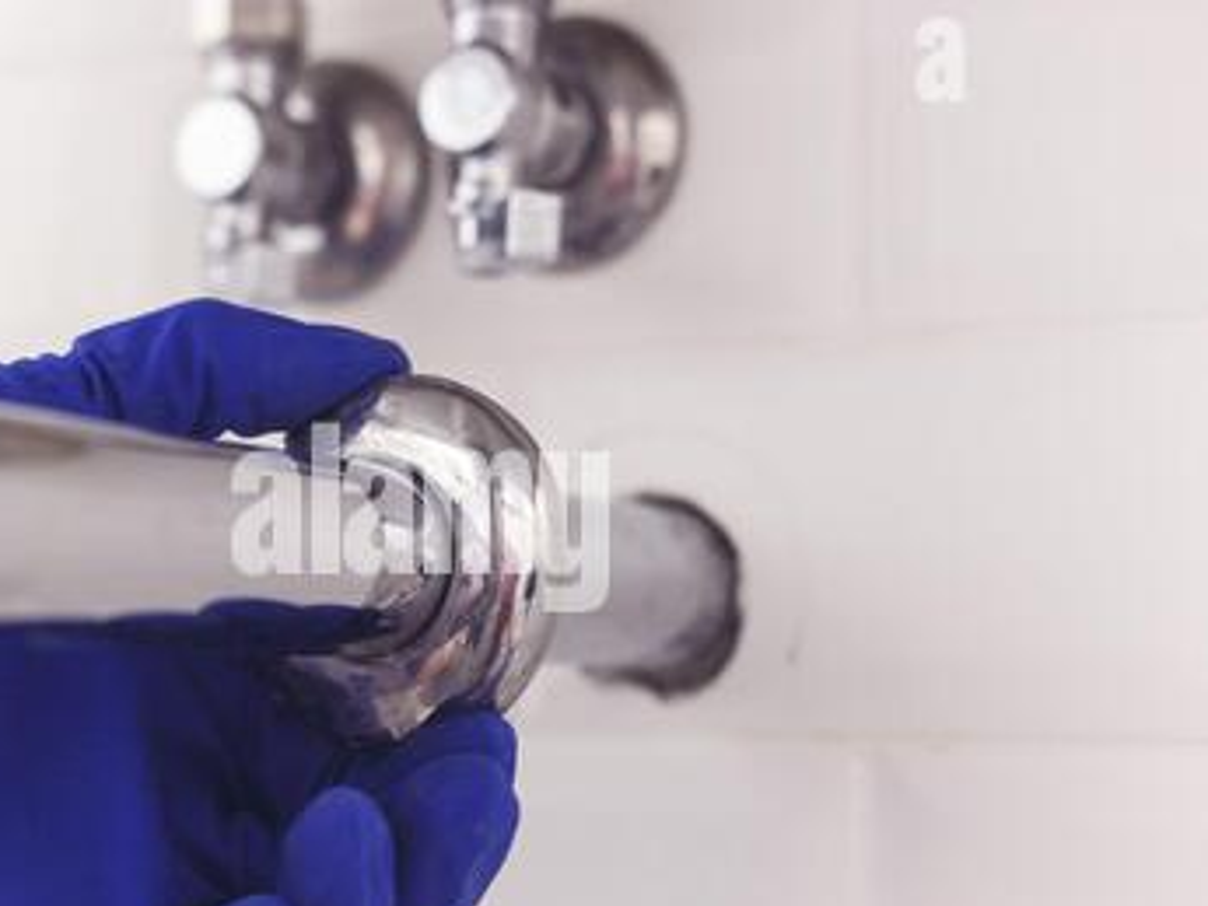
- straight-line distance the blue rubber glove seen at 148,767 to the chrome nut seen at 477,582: 75 mm
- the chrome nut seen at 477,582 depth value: 577 mm
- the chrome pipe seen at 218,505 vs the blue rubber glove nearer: the chrome pipe
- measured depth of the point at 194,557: 494 mm
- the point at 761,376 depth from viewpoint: 698 mm
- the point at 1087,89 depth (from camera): 662 mm
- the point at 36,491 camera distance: 461 mm
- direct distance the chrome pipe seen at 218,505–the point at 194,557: 11 mm
